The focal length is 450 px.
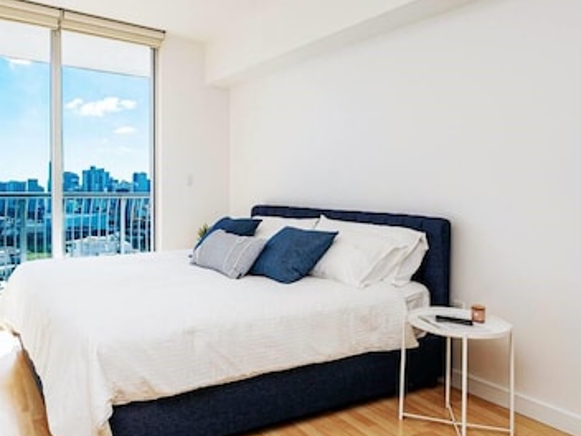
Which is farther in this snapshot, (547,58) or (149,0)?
(149,0)

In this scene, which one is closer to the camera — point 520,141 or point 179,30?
point 520,141

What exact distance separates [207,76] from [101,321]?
329cm

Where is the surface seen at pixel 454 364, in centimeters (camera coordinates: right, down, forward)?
(93, 86, 291)

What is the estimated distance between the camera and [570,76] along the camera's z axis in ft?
7.78

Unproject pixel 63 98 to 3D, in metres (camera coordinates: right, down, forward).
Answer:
(-1.99, -1.05, 3.65)

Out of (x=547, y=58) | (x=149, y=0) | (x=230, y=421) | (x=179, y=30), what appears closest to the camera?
(x=230, y=421)

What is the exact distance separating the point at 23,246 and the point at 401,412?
11.2 feet

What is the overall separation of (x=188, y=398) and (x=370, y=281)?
4.00ft

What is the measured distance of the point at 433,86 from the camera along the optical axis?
9.52ft

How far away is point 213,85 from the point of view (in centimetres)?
449

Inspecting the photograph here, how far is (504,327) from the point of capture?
2239mm

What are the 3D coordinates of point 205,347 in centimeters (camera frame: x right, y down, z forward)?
(-37, 54, 186)

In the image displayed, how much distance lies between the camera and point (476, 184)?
275cm

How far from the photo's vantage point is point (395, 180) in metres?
3.15

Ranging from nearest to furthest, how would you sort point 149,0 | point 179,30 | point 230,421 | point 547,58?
1. point 230,421
2. point 547,58
3. point 149,0
4. point 179,30

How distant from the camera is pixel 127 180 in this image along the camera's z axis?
171 inches

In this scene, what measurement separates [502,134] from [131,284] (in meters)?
2.12

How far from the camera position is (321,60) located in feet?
11.8

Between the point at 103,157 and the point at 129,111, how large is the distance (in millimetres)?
549

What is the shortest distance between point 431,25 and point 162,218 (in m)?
2.72

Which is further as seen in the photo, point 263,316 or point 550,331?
point 550,331

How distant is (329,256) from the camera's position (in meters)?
2.78
